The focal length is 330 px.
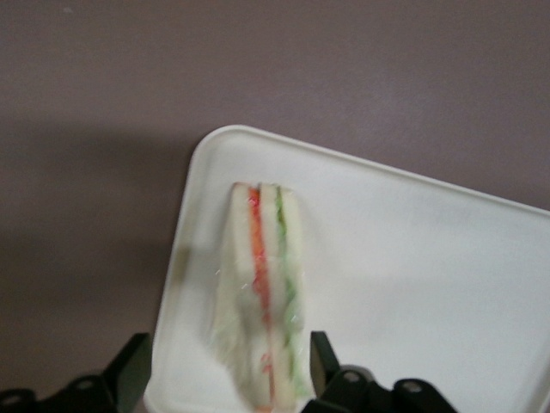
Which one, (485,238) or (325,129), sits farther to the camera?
(485,238)

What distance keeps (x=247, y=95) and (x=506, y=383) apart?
0.369 metres

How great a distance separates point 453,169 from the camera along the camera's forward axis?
28.1 centimetres

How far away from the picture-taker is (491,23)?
261 mm

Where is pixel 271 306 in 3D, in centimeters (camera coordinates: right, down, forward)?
(-0.4, 6.2, 21.5)

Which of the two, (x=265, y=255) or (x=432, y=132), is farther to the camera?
(x=432, y=132)

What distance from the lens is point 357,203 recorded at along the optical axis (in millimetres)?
279

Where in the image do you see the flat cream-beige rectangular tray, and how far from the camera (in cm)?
(412, 285), 29.9 cm

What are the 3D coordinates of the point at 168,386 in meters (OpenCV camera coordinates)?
(-0.097, 0.156, 0.295)

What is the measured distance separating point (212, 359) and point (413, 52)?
305mm

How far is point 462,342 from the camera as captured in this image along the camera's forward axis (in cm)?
31.6

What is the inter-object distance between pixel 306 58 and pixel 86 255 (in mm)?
232

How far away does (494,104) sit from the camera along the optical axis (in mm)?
274

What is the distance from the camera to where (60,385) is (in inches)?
11.30

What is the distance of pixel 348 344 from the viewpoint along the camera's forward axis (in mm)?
304

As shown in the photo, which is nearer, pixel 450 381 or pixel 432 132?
pixel 432 132

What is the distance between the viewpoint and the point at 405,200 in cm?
28.2

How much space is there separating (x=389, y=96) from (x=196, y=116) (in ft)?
0.501
